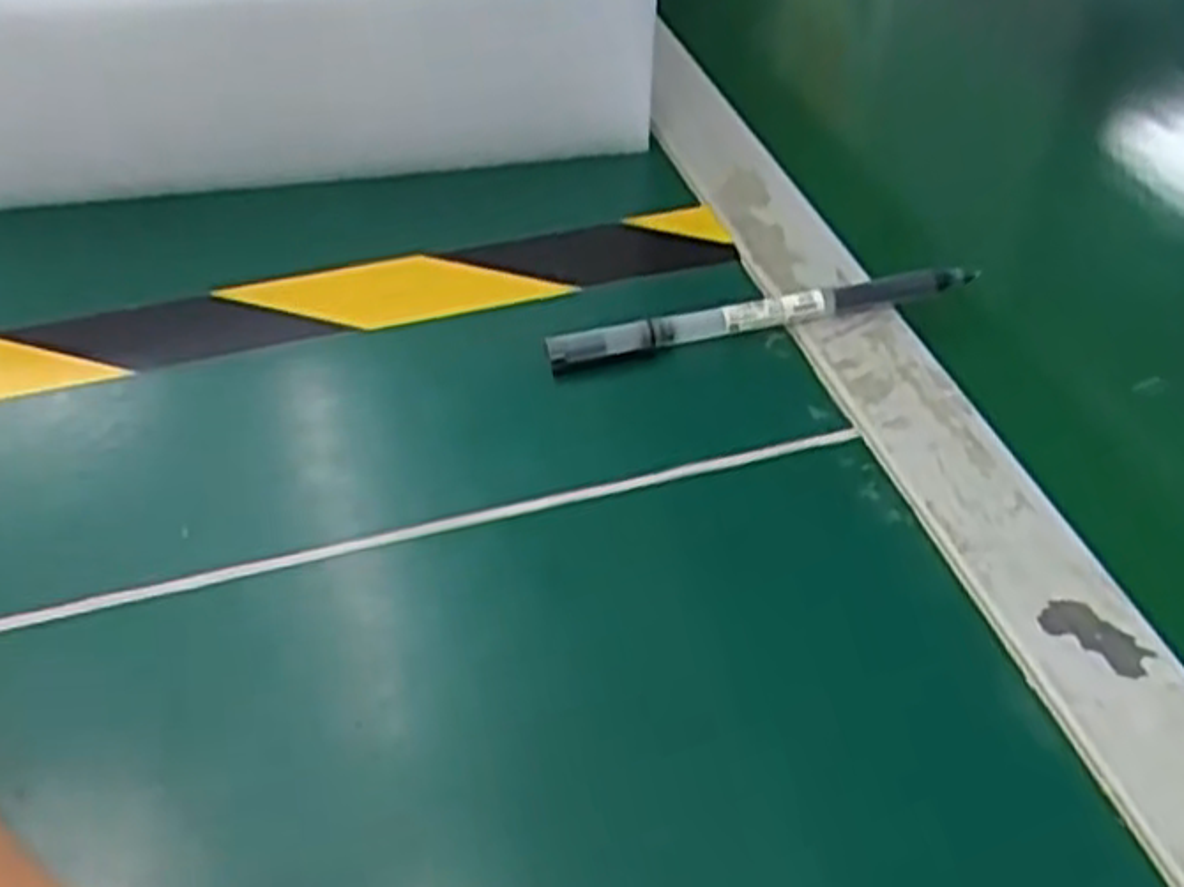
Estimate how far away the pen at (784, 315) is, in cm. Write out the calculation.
Edges: (546, 356), (970, 271)
True size across the view ≈ 15.1 cm
Size in the image = sqrt((970 - 546)^2 + (356 - 271)^2) = 432 px
Focal length ≈ 1160 px
Depth = focal length * true size / size in the image = 1160 * 15.1 / 432 = 40.5 cm
